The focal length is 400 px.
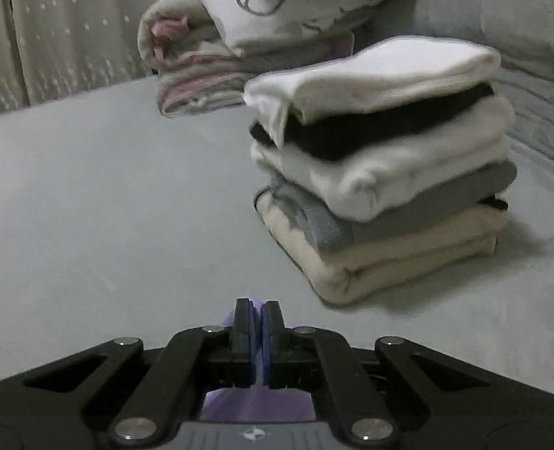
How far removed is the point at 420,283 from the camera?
326 millimetres

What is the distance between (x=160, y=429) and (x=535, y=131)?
60.2cm

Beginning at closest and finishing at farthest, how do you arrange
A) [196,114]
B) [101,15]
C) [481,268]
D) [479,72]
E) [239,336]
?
[239,336], [479,72], [481,268], [196,114], [101,15]

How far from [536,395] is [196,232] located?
0.39m

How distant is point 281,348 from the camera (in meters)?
0.10

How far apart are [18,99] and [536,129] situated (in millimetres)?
2535

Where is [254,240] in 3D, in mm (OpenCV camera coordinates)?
(-23, 16, 401)

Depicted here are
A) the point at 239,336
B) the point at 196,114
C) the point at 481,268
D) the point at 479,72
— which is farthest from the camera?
the point at 196,114

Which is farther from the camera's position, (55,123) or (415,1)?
(55,123)

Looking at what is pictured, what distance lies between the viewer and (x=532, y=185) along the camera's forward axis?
0.42m

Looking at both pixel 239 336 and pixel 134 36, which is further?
pixel 134 36

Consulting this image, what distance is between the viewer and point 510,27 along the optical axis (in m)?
0.48

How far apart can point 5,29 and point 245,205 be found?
2.33 m

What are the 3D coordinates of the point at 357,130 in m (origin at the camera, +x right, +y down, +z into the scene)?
(0.055, -0.063, 0.263)

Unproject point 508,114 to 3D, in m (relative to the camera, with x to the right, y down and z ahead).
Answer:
(0.189, -0.088, 0.279)

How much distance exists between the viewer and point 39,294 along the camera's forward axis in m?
0.34

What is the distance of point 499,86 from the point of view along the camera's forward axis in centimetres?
55.2

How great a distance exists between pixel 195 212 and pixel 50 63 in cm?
217.4

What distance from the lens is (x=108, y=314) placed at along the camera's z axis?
0.32m

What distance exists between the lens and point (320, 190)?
280 millimetres

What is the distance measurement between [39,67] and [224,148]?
6.711 feet

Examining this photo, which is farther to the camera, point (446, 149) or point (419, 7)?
point (419, 7)

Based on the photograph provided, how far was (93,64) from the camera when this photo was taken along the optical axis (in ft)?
6.83
